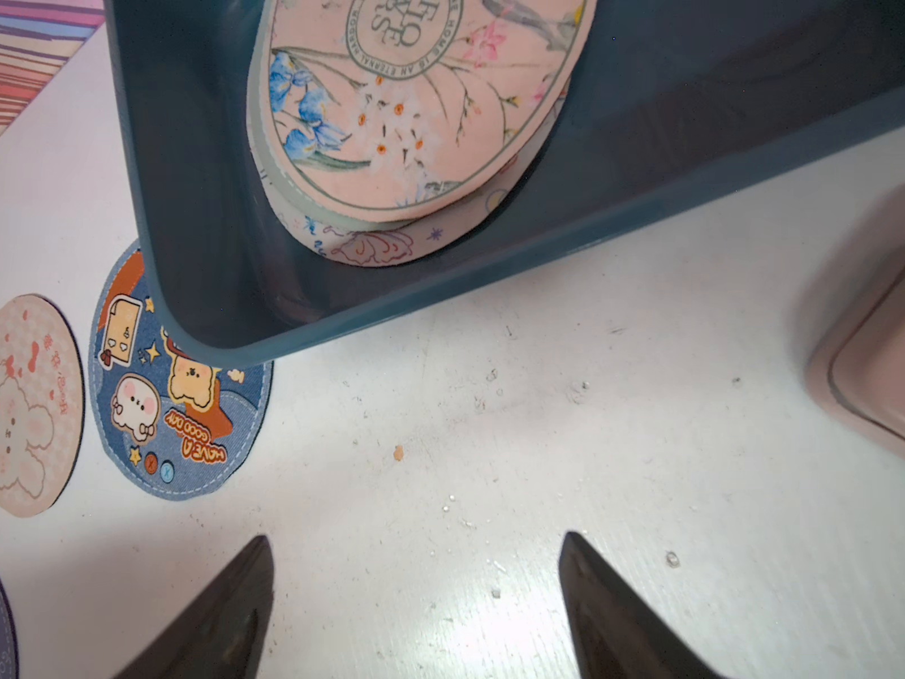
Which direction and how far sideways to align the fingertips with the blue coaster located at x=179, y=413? 6.5 in left or so.
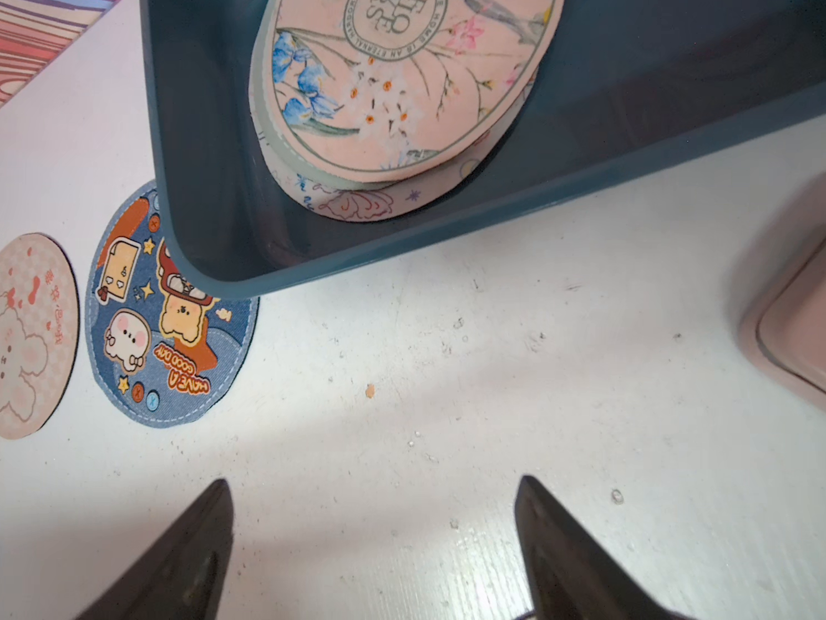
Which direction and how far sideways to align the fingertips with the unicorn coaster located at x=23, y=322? 13.3 in left or so.
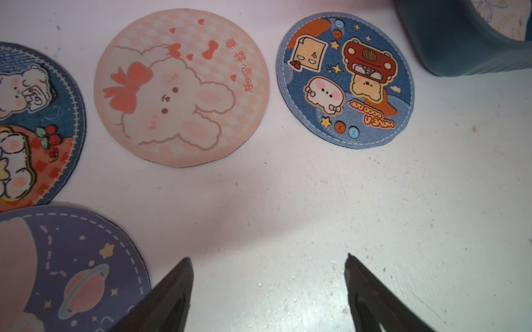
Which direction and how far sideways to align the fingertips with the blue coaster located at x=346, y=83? 3.9 in right or so.
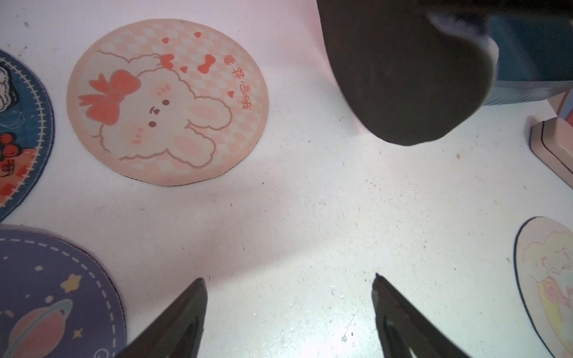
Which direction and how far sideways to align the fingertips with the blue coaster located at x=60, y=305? 6.1 in left or so.
